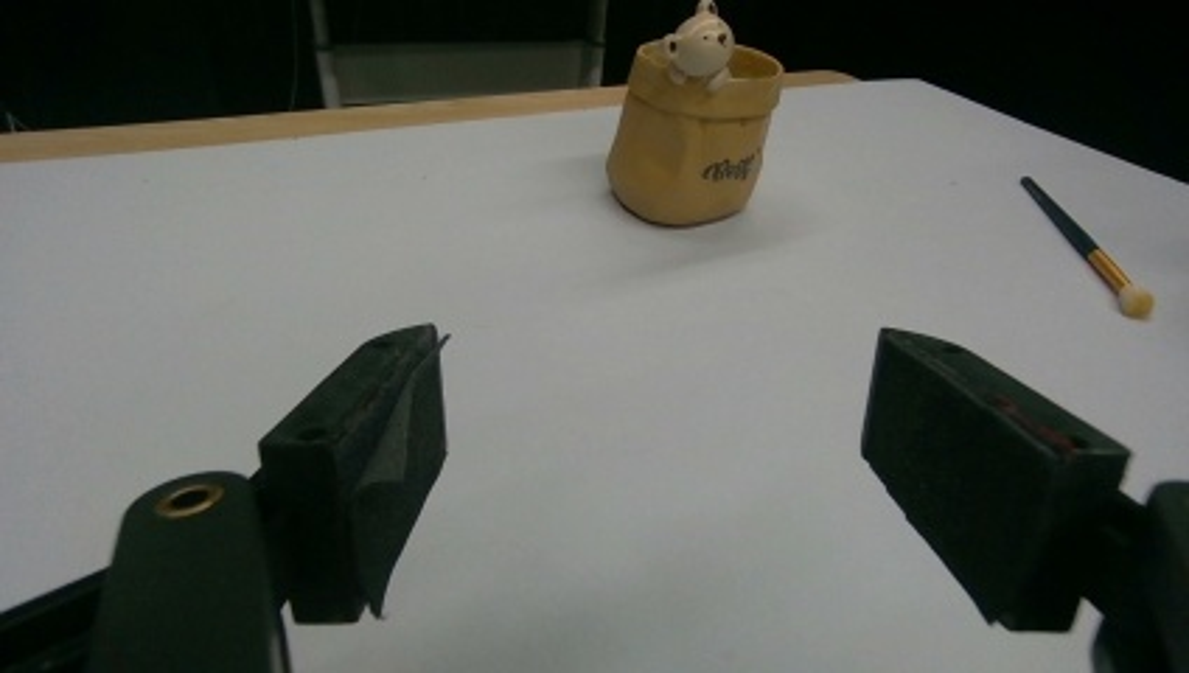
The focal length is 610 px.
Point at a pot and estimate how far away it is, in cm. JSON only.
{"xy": [691, 136], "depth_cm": 29.7}
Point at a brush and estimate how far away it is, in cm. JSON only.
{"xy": [1089, 248], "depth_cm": 34.9}
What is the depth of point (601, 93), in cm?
55.2
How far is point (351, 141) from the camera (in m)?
0.375
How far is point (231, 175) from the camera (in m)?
0.325
